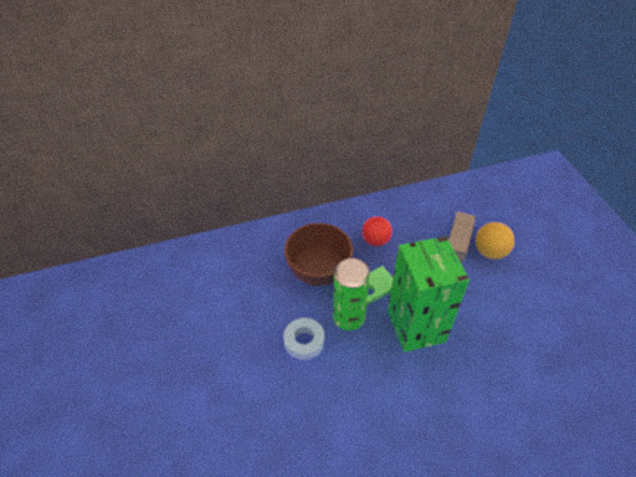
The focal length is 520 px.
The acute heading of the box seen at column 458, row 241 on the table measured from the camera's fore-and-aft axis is 21°.
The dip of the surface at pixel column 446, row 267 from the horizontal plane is 0°.
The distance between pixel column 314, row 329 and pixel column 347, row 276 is 13 centimetres.
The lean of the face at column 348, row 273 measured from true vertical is 90°.
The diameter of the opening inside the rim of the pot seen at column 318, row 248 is 11 centimetres.
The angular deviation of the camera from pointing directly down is 40°.
